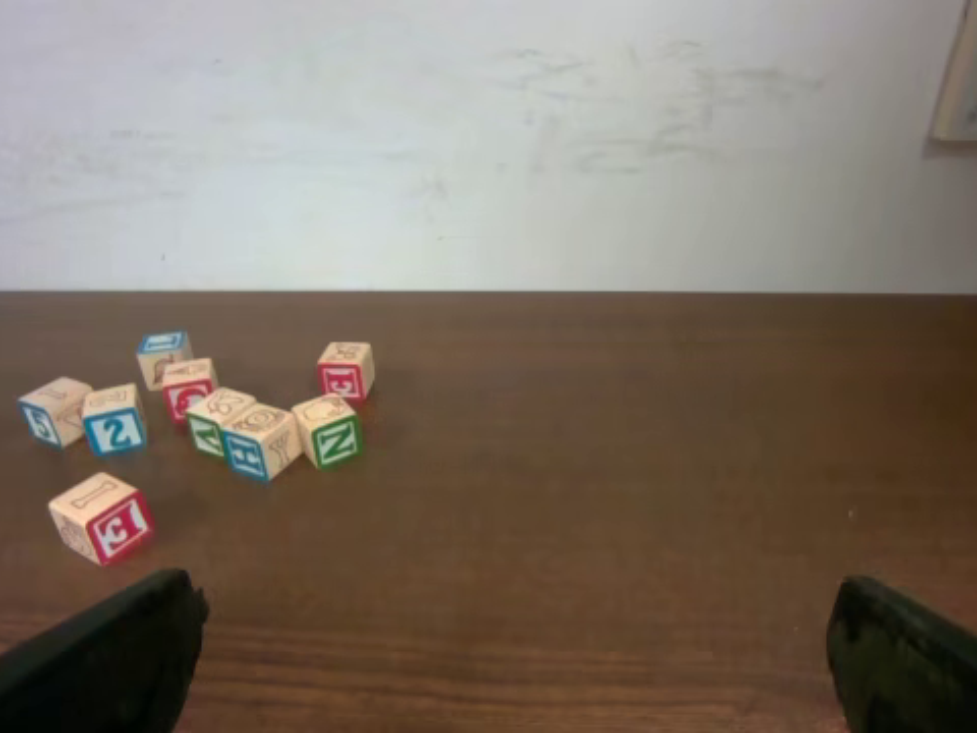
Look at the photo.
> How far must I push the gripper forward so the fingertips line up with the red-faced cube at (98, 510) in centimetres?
About 19.0 cm
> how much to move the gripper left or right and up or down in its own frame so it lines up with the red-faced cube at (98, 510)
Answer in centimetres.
20.4 cm to the left and 12.8 cm down
